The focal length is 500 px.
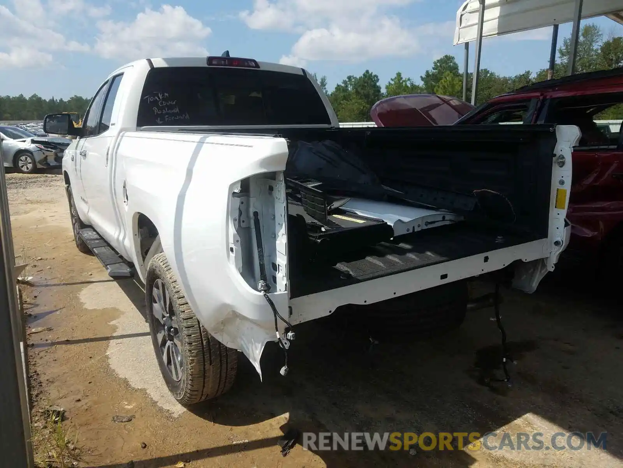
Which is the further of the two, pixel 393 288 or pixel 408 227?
pixel 408 227

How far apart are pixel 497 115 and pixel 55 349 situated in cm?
486

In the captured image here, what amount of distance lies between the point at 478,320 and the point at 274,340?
2.72 m

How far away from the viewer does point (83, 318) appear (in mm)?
4477

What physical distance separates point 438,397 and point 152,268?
194 centimetres

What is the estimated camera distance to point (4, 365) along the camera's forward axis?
1938 mm

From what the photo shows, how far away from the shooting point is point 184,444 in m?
2.71

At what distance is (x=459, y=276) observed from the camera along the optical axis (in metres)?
2.70

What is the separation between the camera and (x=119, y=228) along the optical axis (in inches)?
149

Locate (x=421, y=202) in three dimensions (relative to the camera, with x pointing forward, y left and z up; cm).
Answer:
(372, -82, 24)

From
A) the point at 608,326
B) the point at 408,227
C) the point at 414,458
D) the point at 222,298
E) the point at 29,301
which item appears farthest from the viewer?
the point at 29,301

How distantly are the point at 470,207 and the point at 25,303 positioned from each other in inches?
168

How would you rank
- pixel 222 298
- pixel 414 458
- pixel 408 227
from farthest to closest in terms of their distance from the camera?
pixel 408 227 > pixel 414 458 > pixel 222 298

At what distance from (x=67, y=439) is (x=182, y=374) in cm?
70

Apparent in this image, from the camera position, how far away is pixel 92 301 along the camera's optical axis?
192 inches

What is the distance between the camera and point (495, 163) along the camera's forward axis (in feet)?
10.8

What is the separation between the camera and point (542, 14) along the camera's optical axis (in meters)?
9.59

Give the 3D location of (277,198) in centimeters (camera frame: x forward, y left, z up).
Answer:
(204, 14, 15)

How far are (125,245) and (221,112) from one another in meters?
1.42

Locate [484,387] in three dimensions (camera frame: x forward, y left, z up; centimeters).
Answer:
(322, -112, -100)

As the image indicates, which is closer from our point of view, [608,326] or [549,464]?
[549,464]

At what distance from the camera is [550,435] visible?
2.75m
